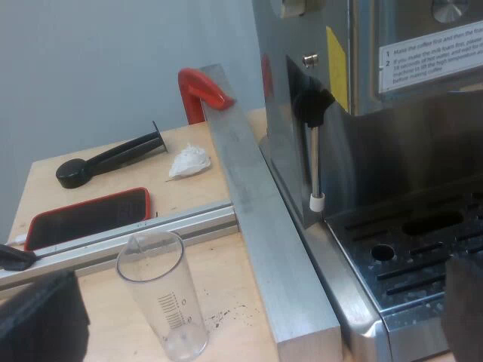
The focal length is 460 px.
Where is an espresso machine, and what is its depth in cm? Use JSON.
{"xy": [392, 151], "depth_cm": 40.2}
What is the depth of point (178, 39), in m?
0.971
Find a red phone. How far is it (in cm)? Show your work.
Pixel: (87, 215)
Edge pixels: (27, 234), (150, 201)
Span in the image = √((150 - 27)² + (234 - 201)²) = 127 px
Physical span ≈ 14.7 cm
Depth = focal length · physical span / span in the image = 460 · 14.7 / 127 = 53.2 cm
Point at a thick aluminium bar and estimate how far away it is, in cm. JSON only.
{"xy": [256, 211], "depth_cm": 46.1}
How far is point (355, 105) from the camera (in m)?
0.242
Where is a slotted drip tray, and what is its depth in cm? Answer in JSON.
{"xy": [423, 249], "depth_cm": 38.3}
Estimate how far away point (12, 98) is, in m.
0.927
